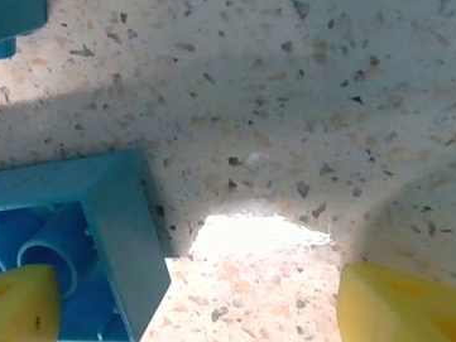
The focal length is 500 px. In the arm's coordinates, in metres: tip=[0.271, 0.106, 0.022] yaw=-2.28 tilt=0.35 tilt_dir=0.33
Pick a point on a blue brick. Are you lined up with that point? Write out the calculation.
Blue brick: pixel (18, 229)
Where the gripper would land: (217, 246)
Gap right in the image ~ -0.038 m
Gap up in the image ~ 0.007 m
Image right, in the arm's axes = (cos(yaw), sin(yaw)) = (cos(-2.28), sin(-2.28)) = (-0.651, -0.759)
Image up, in the arm's axes = (-sin(yaw), cos(yaw)) = (0.759, -0.651)
Move = gap right * image right + gap up * image up = -0.038 * (-0.651, -0.759) + 0.007 * (0.759, -0.651) = (0.030, 0.024) m
New position = tip + move = (0.271, 0.106) + (0.030, 0.024) = (0.301, 0.130) m
Distance to move = sqrt(0.030**2 + 0.024**2) = 0.038 m
Lined up (within 0.02 m)? 0.038 >= 0.02, so no
